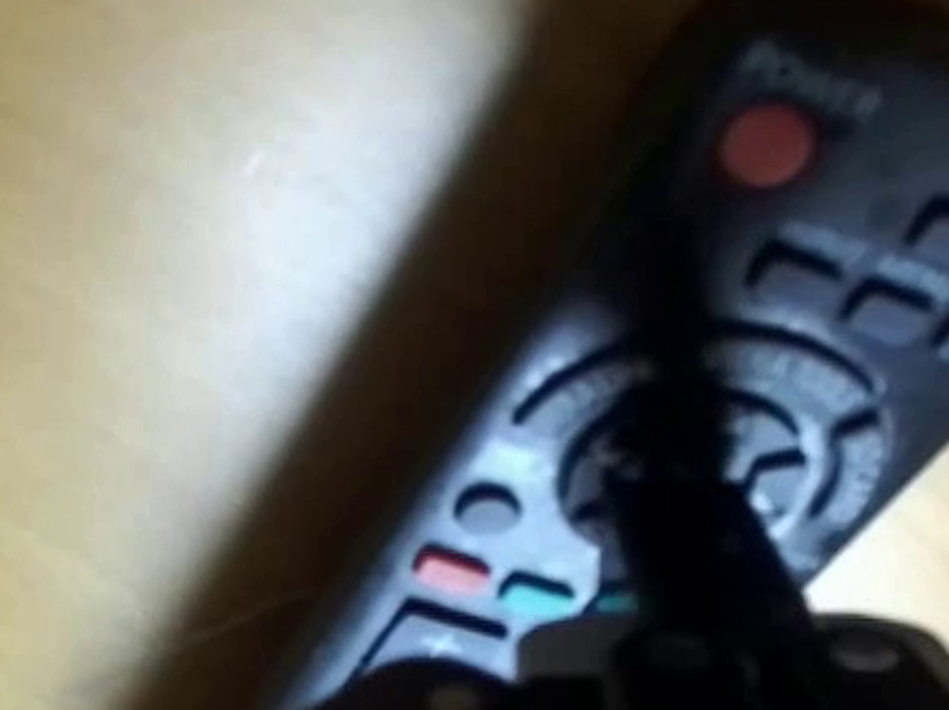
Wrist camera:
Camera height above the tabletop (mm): 136
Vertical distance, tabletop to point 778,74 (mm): 23
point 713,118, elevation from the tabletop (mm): 22
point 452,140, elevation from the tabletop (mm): 0
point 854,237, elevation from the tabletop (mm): 24
